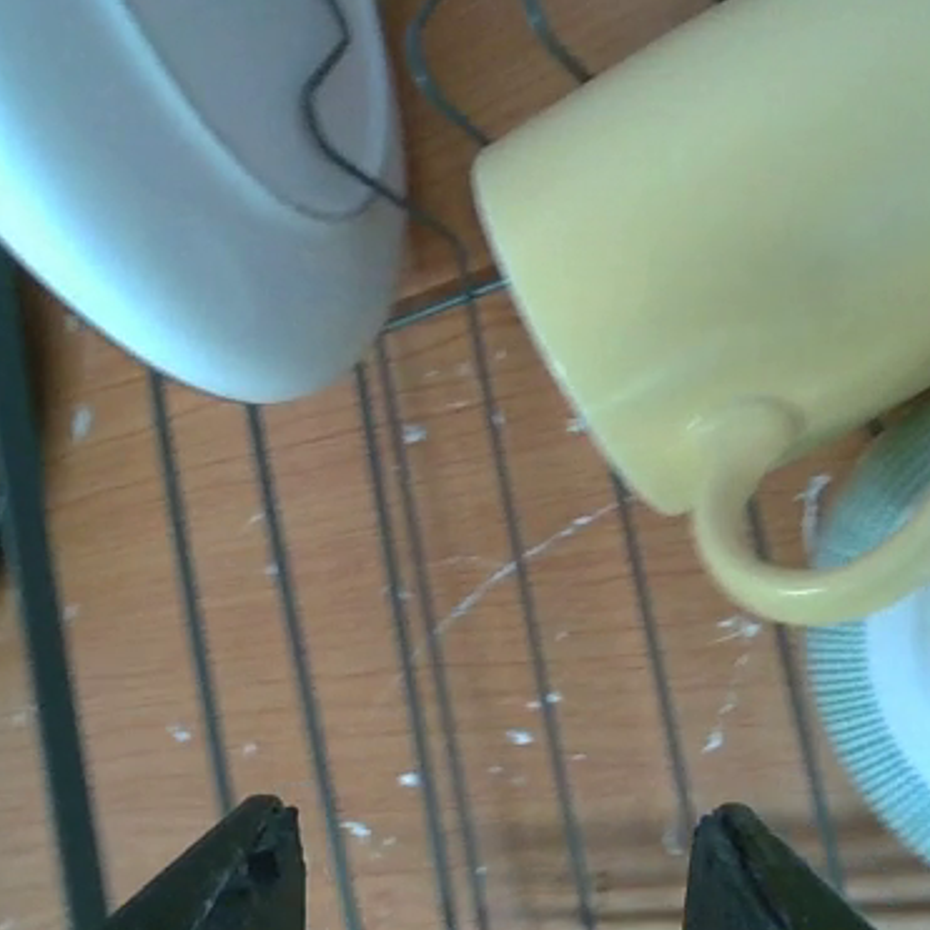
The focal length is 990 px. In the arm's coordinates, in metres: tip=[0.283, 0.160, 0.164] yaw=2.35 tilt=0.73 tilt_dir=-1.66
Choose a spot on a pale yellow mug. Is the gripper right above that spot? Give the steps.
Pale yellow mug: pixel (913, 154)
Where the gripper would land: (836, 665)
Error right in the picture ≈ 0.031 m
Error up in the picture ≈ 0.086 m
Picture right, in the arm's axes = (cos(yaw), sin(yaw)) = (cos(2.35), sin(2.35)) = (-0.703, 0.711)
Picture up, in the arm's axes = (-sin(yaw), cos(yaw)) = (-0.711, -0.703)
Move = error right · picture right + error up · picture up = 0.031 · (-0.703, 0.711) + 0.086 · (-0.711, -0.703) = (-0.083, -0.038) m
Goal = tip + move = (0.283, 0.160) + (-0.083, -0.038) = (0.200, 0.122) m
Length of the move = √((-0.083)² + (-0.038)²) = 0.091 m
Lined up (within 0.02 m)? 0.091 ≥ 0.02, so no
